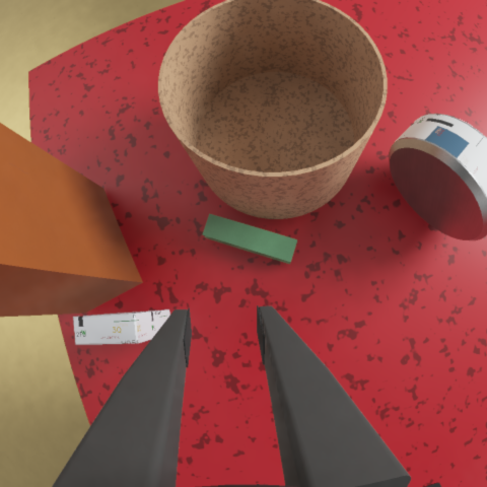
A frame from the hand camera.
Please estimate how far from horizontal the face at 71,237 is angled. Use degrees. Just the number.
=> 90
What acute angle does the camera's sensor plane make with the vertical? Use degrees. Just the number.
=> 80
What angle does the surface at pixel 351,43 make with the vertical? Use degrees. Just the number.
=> 0
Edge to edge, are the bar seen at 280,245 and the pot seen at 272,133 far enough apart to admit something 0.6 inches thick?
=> No.
